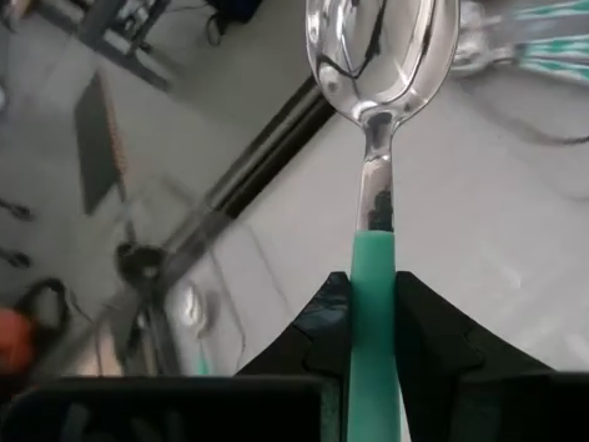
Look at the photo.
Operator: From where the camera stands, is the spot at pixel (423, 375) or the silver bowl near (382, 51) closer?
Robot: the spot at pixel (423, 375)
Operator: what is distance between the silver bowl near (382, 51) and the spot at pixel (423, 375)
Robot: around 78 mm
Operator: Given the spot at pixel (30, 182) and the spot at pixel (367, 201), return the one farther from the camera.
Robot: the spot at pixel (30, 182)
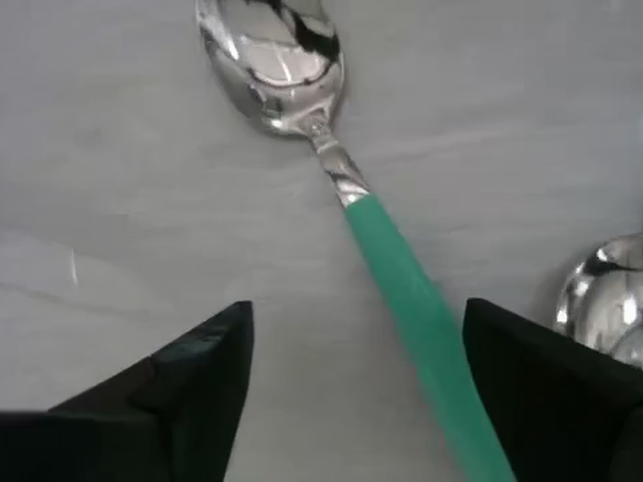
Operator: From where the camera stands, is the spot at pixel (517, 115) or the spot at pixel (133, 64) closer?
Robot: the spot at pixel (517, 115)
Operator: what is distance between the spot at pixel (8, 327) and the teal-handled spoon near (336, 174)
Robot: around 124 mm
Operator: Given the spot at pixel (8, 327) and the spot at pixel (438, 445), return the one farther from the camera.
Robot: the spot at pixel (8, 327)
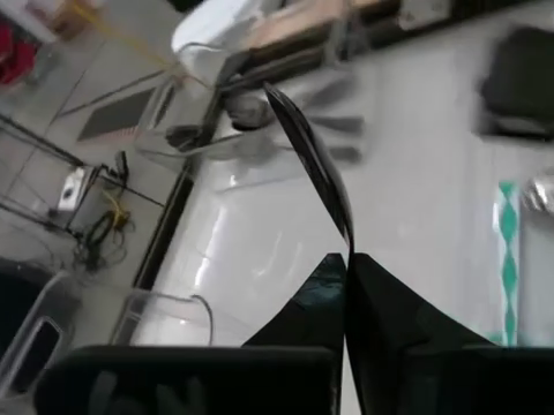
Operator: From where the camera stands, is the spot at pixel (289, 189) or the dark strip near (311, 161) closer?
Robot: the dark strip near (311, 161)
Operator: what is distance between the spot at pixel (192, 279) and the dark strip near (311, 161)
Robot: around 341 mm
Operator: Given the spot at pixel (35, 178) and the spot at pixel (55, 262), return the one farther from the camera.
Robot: the spot at pixel (35, 178)
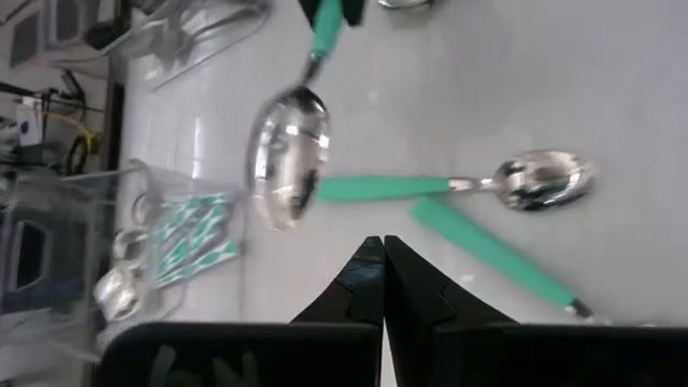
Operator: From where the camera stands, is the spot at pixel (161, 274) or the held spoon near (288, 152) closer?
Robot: the held spoon near (288, 152)
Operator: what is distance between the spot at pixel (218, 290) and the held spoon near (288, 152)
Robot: around 245 mm
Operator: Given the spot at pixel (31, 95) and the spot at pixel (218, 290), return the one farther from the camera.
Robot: the spot at pixel (31, 95)
